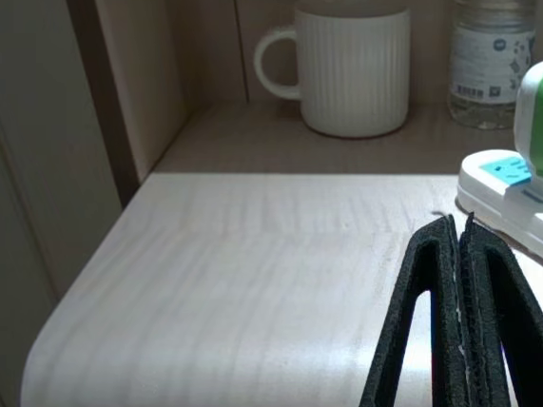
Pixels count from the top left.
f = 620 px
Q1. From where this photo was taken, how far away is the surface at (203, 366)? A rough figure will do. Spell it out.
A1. Three hundred four millimetres.

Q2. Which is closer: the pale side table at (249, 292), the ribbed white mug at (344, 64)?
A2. The pale side table.

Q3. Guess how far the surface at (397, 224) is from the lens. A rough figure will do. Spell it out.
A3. Three hundred eighty-six millimetres.

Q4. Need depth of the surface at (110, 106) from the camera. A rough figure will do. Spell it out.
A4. Four hundred sixty millimetres.

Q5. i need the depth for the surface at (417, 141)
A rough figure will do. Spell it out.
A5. Four hundred ninety-three millimetres.

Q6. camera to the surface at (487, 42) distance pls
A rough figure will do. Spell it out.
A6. Four hundred seventy-two millimetres.

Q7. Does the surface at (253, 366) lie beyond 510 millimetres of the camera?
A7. No.

